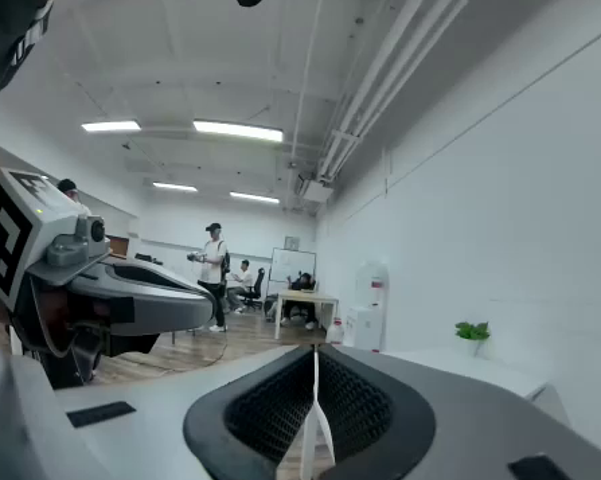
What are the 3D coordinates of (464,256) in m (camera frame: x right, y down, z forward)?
(0.943, 0.091, 0.958)

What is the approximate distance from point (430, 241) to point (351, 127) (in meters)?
1.55

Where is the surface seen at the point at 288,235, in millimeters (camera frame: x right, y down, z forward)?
(-330, -108, 5509)

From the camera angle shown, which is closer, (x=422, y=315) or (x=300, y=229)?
(x=422, y=315)

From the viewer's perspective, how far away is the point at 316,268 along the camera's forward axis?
4.91 m

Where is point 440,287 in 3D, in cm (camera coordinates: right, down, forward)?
(89.8, 30.6, 111.8)

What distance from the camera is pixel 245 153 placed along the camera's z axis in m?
3.89

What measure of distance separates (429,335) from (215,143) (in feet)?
13.67

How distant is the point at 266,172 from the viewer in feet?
14.79

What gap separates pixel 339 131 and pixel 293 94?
1079 millimetres

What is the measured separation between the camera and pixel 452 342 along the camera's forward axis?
3.039ft

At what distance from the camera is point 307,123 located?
9.862ft

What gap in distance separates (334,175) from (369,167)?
0.65m

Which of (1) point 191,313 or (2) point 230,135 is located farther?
(2) point 230,135

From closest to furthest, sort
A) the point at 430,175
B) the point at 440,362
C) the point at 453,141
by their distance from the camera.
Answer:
the point at 440,362
the point at 453,141
the point at 430,175

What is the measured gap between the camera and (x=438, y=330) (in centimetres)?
105.6

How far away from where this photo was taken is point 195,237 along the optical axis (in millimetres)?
5407

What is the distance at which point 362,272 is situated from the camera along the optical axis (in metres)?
1.85

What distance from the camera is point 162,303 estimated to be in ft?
0.38

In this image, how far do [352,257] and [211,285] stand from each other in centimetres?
217.1

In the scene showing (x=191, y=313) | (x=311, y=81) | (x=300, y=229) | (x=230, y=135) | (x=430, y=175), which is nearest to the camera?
(x=191, y=313)

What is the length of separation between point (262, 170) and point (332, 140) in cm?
222.2

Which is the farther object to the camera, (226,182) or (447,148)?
(226,182)
